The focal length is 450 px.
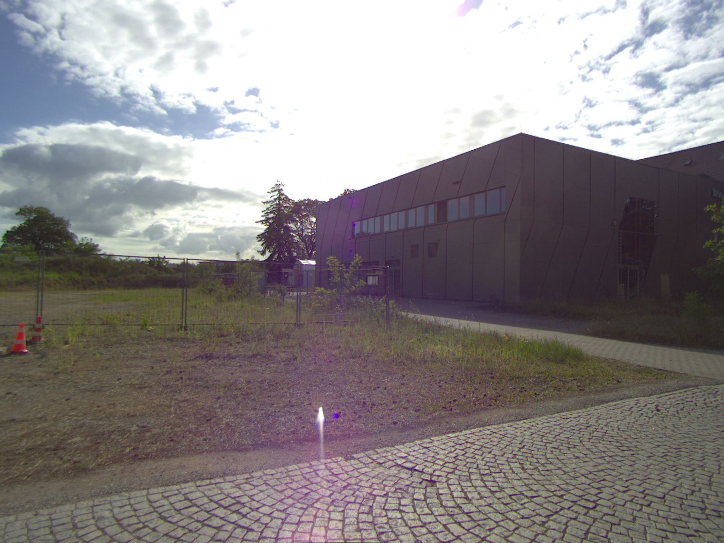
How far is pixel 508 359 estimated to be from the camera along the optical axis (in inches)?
322

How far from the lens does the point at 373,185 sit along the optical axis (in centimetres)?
4194

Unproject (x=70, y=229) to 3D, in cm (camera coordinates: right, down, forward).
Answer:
(-5095, -711, 7624)

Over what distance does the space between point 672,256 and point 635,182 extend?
696cm

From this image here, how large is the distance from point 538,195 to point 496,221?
9.40ft

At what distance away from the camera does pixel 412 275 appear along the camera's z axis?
118 ft

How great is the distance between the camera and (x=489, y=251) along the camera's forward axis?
29.0 metres

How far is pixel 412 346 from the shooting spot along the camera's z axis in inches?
375

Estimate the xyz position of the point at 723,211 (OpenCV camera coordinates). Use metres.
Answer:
(12.49, -1.98, 15.90)

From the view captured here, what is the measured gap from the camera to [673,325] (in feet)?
41.5

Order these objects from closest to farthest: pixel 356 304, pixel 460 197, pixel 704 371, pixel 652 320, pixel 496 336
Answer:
pixel 704 371, pixel 496 336, pixel 652 320, pixel 356 304, pixel 460 197

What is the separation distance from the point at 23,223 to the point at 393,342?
278 feet

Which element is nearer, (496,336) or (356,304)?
(496,336)

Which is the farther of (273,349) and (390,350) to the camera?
(390,350)

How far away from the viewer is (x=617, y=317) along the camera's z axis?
13.8 m

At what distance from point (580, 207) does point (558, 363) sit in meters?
24.9

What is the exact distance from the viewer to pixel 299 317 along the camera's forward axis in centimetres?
1361

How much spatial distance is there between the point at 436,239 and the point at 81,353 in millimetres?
28091

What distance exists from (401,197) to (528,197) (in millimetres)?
12093

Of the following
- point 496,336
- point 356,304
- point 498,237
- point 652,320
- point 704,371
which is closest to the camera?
point 704,371

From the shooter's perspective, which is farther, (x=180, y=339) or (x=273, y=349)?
(x=180, y=339)

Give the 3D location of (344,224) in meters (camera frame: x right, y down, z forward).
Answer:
(-1.80, -4.66, 46.22)

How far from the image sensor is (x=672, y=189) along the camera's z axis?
3576 centimetres
